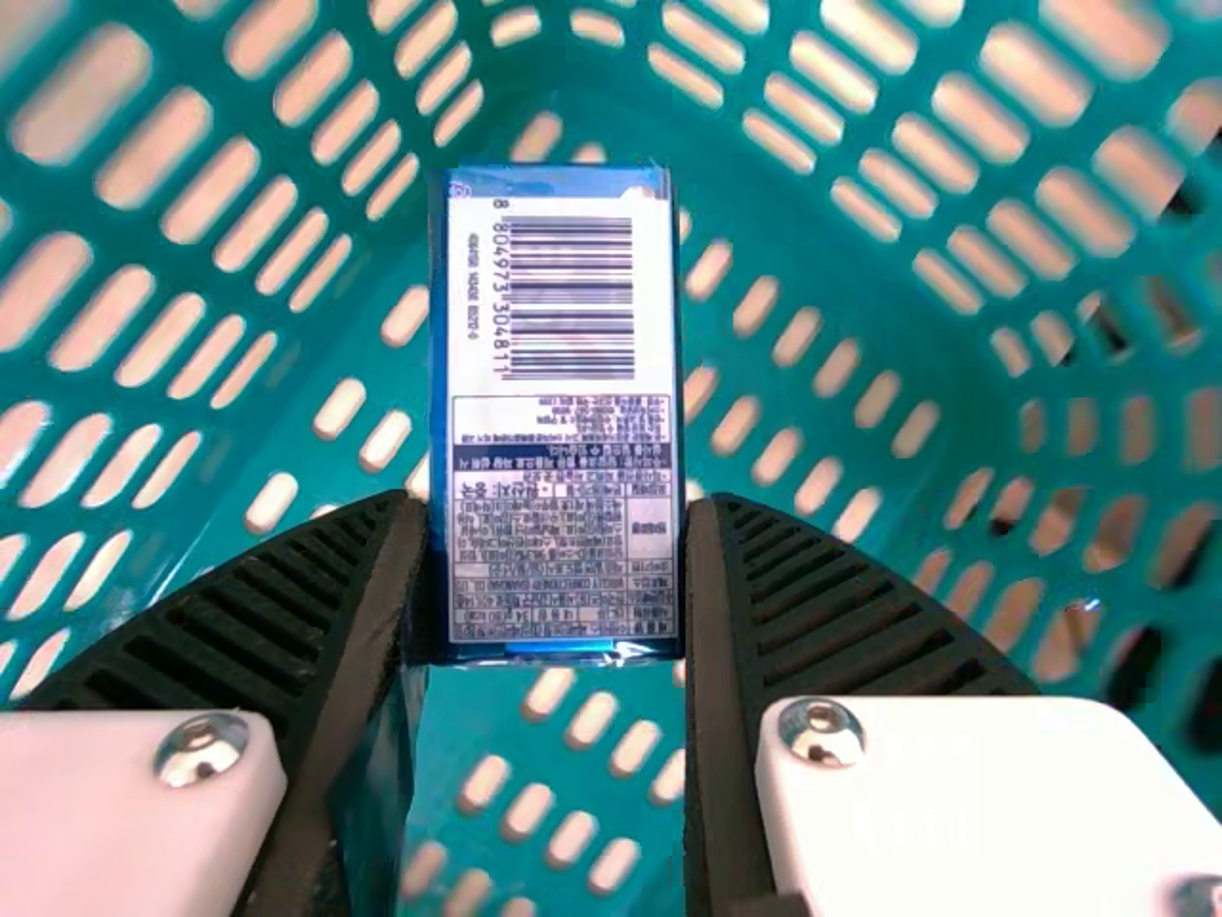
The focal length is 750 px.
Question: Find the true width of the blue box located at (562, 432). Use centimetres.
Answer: Approximately 3.9 cm

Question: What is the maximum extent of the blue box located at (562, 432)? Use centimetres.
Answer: Approximately 7.7 cm

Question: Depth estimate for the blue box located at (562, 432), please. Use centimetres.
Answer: Approximately 11.7 cm

